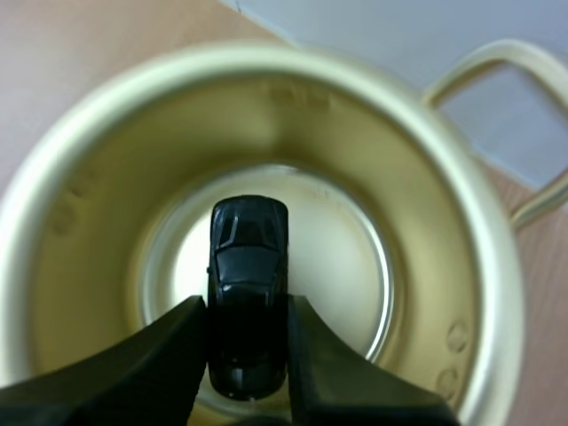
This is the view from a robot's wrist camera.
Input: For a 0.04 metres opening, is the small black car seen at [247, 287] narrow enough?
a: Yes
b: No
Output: a
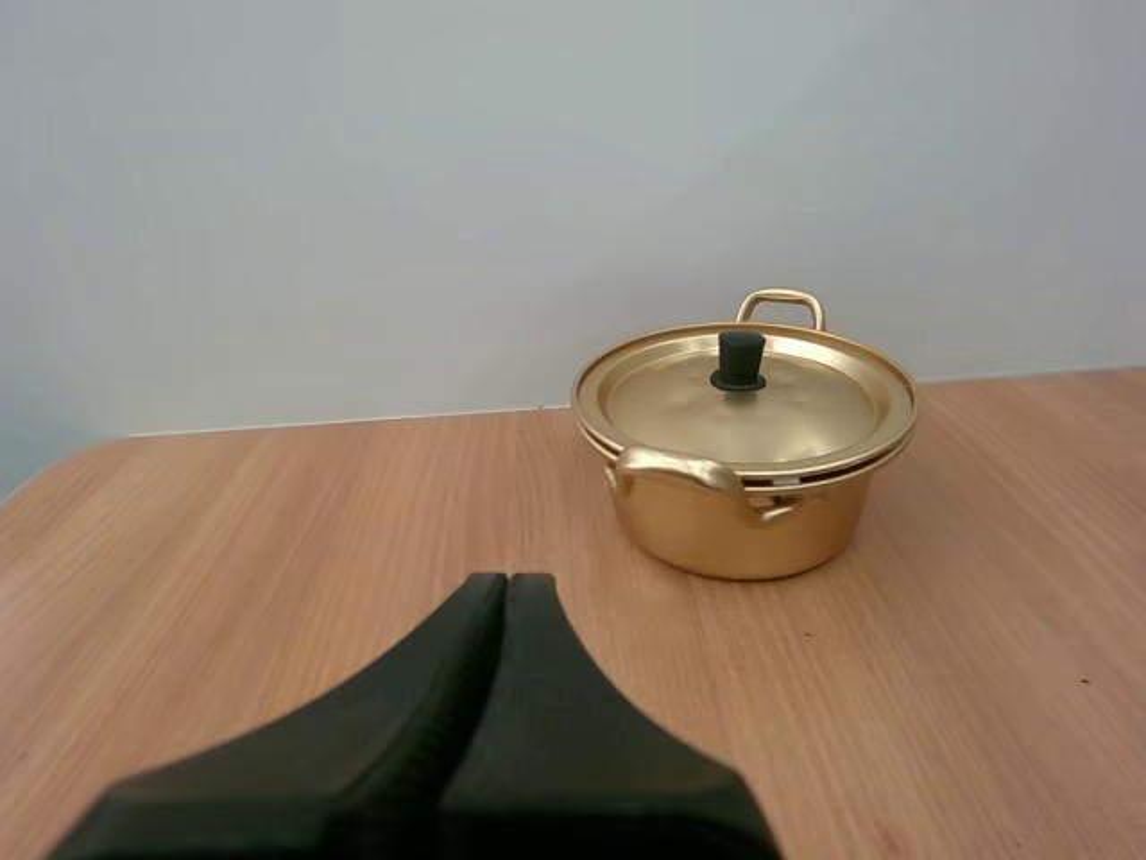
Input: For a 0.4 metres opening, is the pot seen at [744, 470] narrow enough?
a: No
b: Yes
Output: b
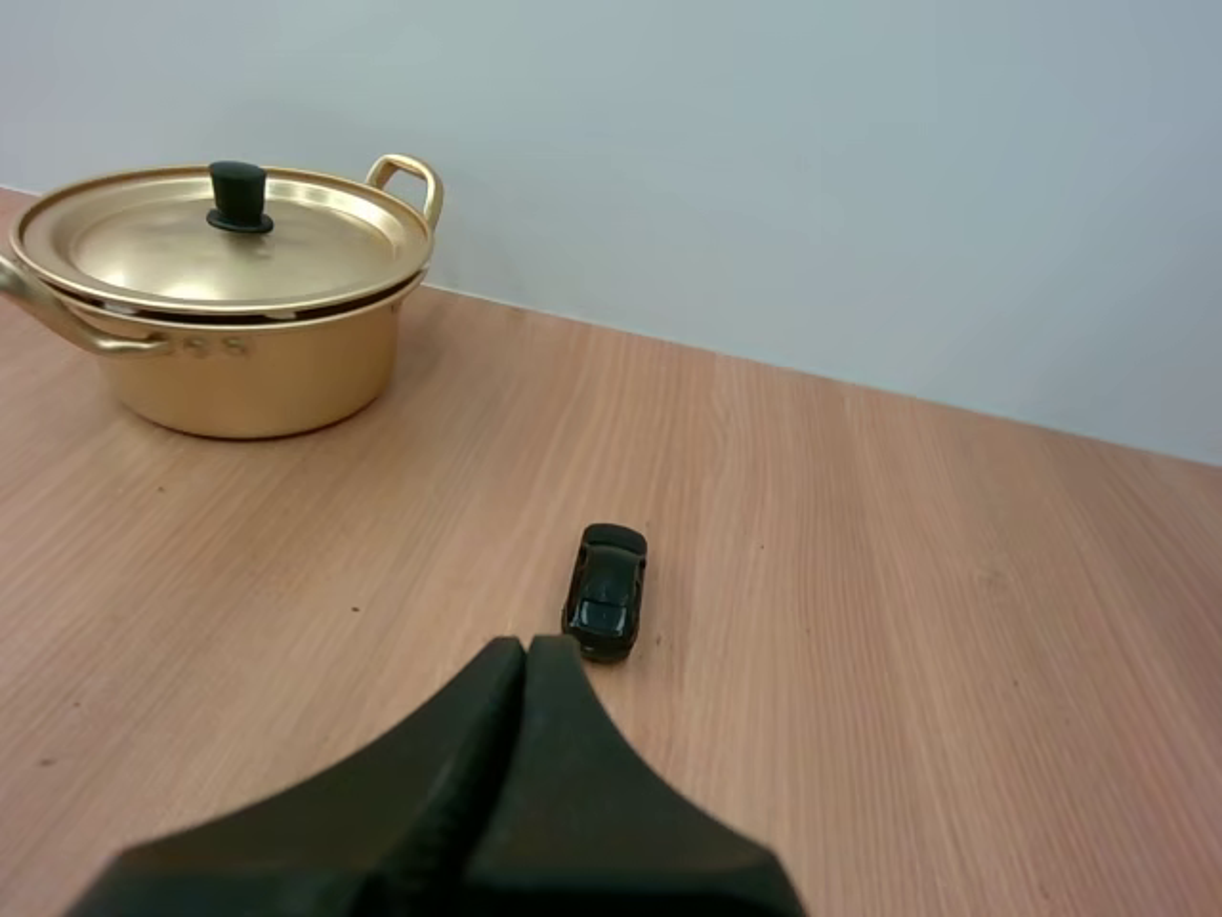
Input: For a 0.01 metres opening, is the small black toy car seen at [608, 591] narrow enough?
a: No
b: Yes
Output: a
